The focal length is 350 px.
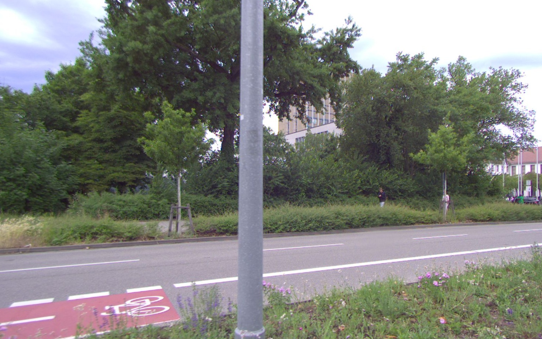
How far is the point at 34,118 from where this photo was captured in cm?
2702

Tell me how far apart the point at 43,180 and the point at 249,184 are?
799 inches

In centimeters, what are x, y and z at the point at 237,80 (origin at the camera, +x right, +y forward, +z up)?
(-26, 280, 67)

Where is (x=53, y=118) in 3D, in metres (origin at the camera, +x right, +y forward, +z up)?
(-15.97, 26.95, 3.54)

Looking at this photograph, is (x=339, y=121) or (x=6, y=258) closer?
(x=6, y=258)

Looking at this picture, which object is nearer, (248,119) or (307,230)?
(248,119)

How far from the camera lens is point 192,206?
18.5 metres

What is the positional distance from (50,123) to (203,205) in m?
16.6

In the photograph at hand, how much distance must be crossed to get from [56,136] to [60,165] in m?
7.14

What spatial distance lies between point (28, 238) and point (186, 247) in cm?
458

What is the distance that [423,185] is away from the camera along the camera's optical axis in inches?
1105

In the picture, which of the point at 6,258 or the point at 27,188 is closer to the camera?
the point at 6,258

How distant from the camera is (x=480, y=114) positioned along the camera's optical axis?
27.1 meters

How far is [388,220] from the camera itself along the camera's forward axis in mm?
15825

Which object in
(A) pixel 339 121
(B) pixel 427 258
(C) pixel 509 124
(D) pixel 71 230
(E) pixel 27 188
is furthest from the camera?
(C) pixel 509 124

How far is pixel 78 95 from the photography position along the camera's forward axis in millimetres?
26654

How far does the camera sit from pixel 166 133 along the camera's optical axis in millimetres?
12111

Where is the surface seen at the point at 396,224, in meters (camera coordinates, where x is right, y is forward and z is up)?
(5.83, 15.88, -2.44)

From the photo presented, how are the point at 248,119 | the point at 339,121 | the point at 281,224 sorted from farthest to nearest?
the point at 339,121, the point at 281,224, the point at 248,119

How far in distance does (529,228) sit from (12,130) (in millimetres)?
27078

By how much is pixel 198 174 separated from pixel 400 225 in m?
10.9

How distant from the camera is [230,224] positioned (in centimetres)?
1293

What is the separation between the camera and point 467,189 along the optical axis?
30.2 m
